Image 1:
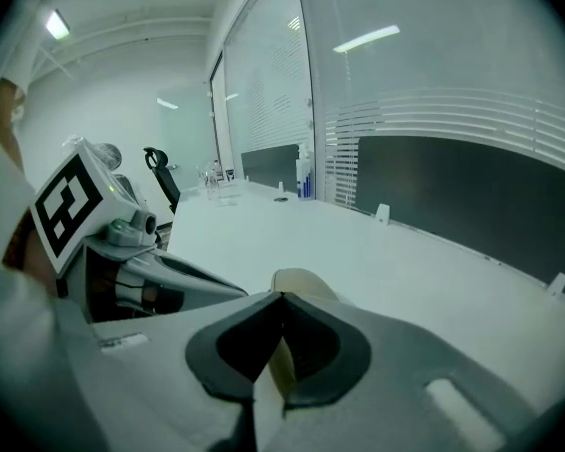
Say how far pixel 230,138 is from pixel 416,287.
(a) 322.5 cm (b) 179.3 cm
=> b
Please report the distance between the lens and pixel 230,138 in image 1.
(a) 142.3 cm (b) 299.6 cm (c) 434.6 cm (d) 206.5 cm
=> a
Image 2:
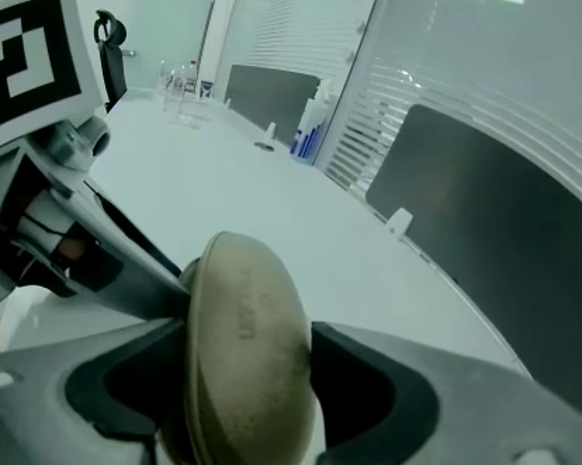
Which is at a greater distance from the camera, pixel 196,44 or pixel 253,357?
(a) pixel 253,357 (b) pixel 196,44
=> b
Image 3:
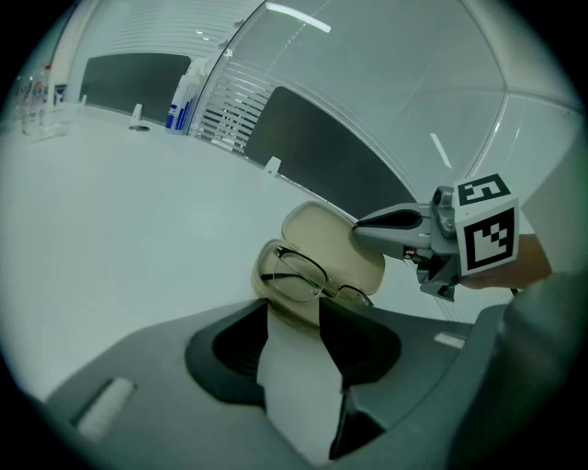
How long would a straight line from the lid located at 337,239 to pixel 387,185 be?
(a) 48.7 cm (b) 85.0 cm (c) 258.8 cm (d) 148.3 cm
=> a
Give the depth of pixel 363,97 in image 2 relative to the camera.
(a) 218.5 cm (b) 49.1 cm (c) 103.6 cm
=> b
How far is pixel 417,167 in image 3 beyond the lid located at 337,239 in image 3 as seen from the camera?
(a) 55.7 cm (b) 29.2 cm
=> b
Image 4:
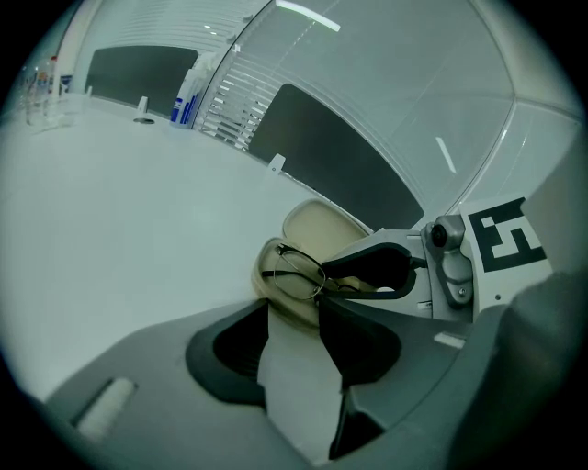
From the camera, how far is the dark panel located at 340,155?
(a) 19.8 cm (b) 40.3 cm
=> b
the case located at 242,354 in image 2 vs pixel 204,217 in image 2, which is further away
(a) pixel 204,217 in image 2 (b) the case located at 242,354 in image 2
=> a
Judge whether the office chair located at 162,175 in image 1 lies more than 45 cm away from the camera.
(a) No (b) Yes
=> b
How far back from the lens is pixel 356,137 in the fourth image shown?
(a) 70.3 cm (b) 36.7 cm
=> b
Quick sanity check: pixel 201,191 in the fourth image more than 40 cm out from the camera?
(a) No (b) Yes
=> a
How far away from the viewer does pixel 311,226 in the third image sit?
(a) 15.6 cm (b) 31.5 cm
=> a
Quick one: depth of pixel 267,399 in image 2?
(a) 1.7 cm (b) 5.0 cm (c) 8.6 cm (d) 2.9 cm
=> c
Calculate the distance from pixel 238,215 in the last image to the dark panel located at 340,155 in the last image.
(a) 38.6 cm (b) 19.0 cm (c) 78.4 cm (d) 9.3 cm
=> a
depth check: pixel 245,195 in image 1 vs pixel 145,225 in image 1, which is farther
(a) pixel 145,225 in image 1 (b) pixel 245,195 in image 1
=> b
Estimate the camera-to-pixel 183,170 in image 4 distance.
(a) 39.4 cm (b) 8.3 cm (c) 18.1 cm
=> c
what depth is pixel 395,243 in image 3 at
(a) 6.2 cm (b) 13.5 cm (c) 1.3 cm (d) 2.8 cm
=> b
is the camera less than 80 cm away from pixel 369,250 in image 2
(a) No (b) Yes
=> b
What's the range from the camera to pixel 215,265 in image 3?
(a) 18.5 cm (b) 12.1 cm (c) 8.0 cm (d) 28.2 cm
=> b
